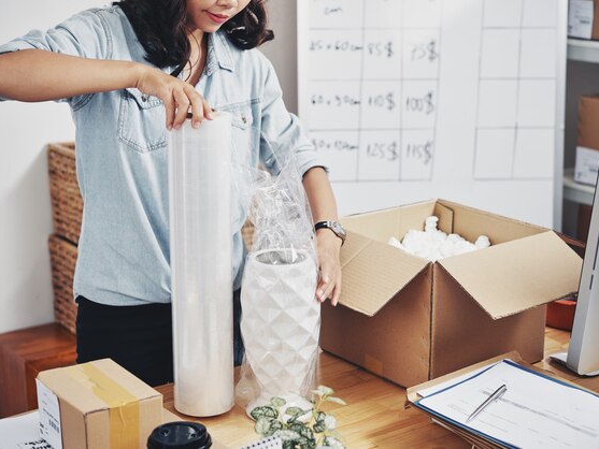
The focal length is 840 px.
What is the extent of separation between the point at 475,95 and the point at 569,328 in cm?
100

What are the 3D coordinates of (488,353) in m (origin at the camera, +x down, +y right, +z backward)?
(0.24, 0.35, -1.56)

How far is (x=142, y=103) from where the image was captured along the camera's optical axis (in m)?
1.47

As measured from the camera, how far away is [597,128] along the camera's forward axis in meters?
2.69

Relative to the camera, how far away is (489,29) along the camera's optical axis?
253cm

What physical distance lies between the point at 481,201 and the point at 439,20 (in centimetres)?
57

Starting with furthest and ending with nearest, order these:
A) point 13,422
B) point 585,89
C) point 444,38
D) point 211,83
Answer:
point 585,89 → point 444,38 → point 211,83 → point 13,422

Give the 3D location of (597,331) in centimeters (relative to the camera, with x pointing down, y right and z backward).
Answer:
(19, 52, -147)

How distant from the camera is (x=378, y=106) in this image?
2.51m

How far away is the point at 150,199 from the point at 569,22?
1798 millimetres

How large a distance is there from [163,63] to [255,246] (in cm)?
39

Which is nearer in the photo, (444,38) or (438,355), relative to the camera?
(438,355)

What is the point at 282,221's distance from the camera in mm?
1372

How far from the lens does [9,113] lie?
2.50 metres

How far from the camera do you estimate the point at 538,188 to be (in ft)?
8.72

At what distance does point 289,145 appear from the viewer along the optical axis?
1709 mm

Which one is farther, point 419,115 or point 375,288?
point 419,115

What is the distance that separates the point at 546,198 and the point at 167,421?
179cm

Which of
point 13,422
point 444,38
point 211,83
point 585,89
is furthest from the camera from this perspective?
point 585,89

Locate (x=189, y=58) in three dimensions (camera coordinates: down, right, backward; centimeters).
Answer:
(-31, -20, -155)

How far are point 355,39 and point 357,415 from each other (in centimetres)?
136

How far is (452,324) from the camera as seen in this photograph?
147 centimetres
